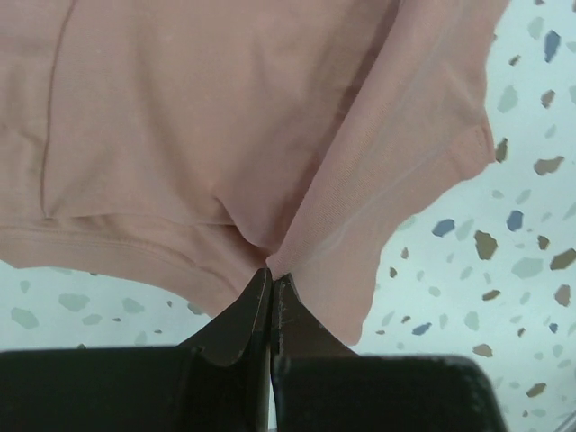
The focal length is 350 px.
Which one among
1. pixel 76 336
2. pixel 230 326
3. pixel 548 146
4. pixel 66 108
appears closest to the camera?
pixel 230 326

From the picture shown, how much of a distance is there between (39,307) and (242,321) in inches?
8.62

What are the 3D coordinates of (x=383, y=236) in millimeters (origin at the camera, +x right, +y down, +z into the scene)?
(59, 11, 230)

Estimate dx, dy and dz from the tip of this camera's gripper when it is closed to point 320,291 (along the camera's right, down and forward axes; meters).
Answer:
(0.025, 0.022, 0.076)

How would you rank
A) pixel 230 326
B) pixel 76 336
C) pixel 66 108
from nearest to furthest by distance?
pixel 230 326 → pixel 66 108 → pixel 76 336

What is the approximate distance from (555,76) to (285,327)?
0.740ft

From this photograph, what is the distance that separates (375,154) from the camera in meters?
0.198

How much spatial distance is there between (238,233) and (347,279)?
0.077 meters

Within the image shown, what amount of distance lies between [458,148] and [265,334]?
176 millimetres

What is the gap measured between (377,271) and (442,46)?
0.472 ft

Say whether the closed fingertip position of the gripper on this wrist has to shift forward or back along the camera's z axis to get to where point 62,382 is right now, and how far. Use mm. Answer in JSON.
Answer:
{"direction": "back", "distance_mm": 116}

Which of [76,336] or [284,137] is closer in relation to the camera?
[284,137]

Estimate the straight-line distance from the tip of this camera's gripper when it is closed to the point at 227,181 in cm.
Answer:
8.7

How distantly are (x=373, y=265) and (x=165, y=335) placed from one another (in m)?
0.157

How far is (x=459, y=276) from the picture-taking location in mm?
256

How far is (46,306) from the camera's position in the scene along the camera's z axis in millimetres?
235

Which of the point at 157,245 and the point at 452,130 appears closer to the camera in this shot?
the point at 452,130

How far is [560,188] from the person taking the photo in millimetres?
234

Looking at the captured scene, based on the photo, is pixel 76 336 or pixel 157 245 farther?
pixel 76 336

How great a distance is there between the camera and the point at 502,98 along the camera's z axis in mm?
207

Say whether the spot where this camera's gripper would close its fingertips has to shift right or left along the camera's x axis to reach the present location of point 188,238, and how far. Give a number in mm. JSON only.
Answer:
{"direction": "left", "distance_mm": 59}

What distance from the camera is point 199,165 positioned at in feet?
0.687

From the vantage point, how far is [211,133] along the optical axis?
7.98 inches

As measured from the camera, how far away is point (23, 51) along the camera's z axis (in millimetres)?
176

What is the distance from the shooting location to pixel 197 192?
0.214 metres

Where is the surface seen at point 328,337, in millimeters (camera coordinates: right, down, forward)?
(8, 27, 81)

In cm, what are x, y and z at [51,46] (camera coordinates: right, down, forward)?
(-12.3, -8.8, 17.6)
